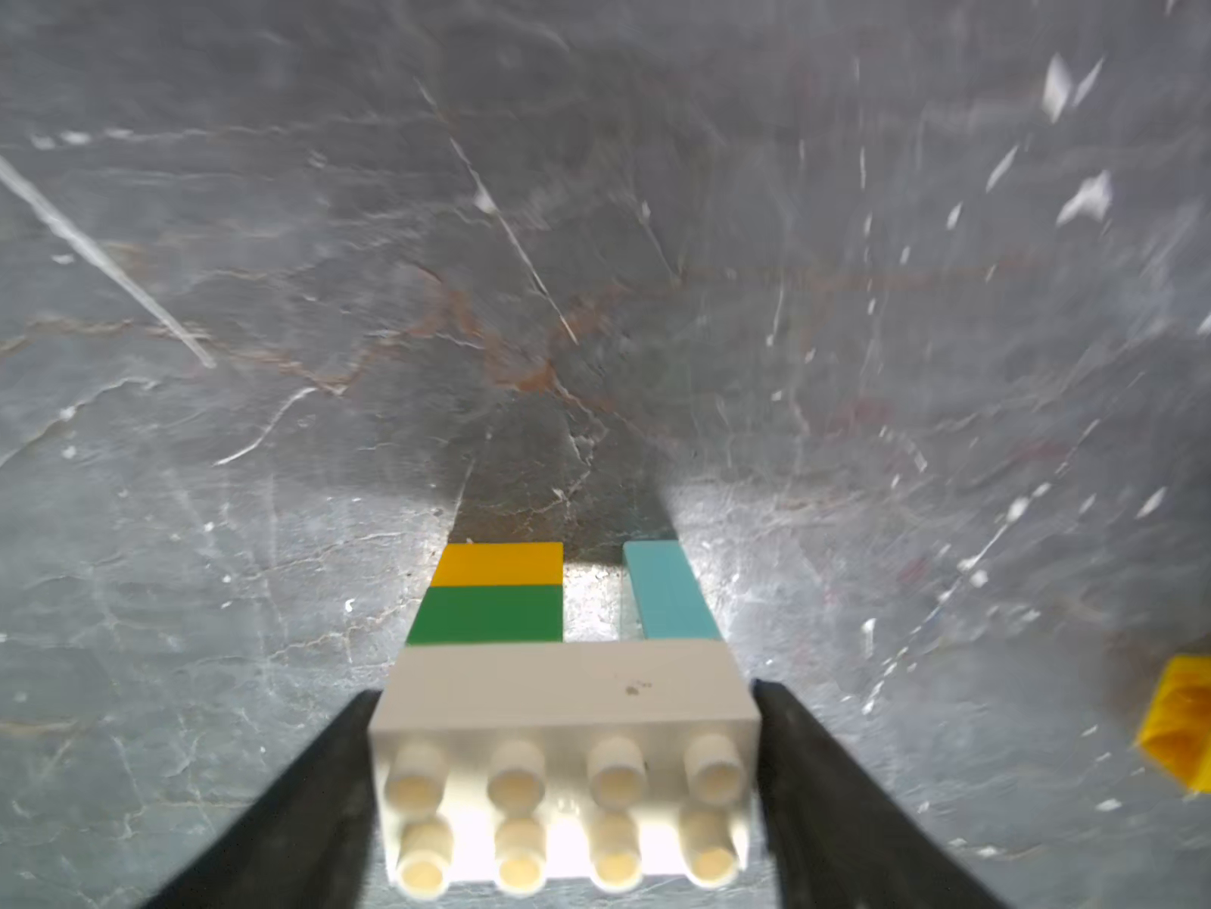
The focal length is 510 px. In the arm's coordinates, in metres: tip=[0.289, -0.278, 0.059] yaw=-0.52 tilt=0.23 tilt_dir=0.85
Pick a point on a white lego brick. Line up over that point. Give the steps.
White lego brick: pixel (642, 711)
Going straight down, the gripper lands at: (568, 722)
Offset right in the image ≈ 0.012 m
Offset up in the image ≈ 0.011 m
Image right, in the arm's axes = (cos(yaw), sin(yaw)) = (cos(-0.52), sin(-0.52)) = (0.868, -0.497)
Image up, in the arm's axes = (-sin(yaw), cos(yaw)) = (0.497, 0.868)
Move = offset right × image right + offset up × image up = 0.012 × (0.868, -0.497) + 0.011 × (0.497, 0.868) = (0.016, 0.004) m
Target = tip + move = (0.289, -0.278) + (0.016, 0.004) = (0.305, -0.274) m
Distance to move = √(0.016² + 0.004²) = 0.016 m
Lined up to begin with (within 0.02 m)? 0.016 < 0.02, so yes
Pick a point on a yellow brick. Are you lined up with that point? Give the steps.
Yellow brick: pixel (475, 563)
Going straight down, the gripper lands at: (568, 722)
Offset right in the image ≈ -0.021 m
Offset up in the image ≈ 0.012 m
Image right, in the arm's axes = (cos(yaw), sin(yaw)) = (cos(-0.52), sin(-0.52)) = (0.868, -0.497)
Image up, in the arm's axes = (-sin(yaw), cos(yaw)) = (0.497, 0.868)
Move = offset right × image right + offset up × image up = -0.021 × (0.868, -0.497) + 0.012 × (0.497, 0.868) = (-0.012, 0.021) m
Target = tip + move = (0.289, -0.278) + (-0.012, 0.021) = (0.277, -0.257) m
Distance to move = √((-0.012)² + 0.021²) = 0.024 m
Lined up (within 0.02 m)? 0.024 ≥ 0.02, so no
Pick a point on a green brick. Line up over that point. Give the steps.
Green brick: pixel (460, 613)
Going straight down, the gripper lands at: (568, 722)
Offset right in the image ≈ -0.022 m
Offset up in the image ≈ 0.010 m
Image right, in the arm's axes = (cos(yaw), sin(yaw)) = (cos(-0.52), sin(-0.52)) = (0.868, -0.497)
Image up, in the arm's axes = (-sin(yaw), cos(yaw)) = (0.497, 0.868)
Move = offset right × image right + offset up × image up = -0.022 × (0.868, -0.497) + 0.010 × (0.497, 0.868) = (-0.014, 0.020) m
Target = tip + move = (0.289, -0.278) + (-0.014, 0.020) = (0.275, -0.258) m
Distance to move = √((-0.014)² + 0.020²) = 0.024 m
Lined up to begin with (within 0.02 m)? 0.024 ≥ 0.02, so no
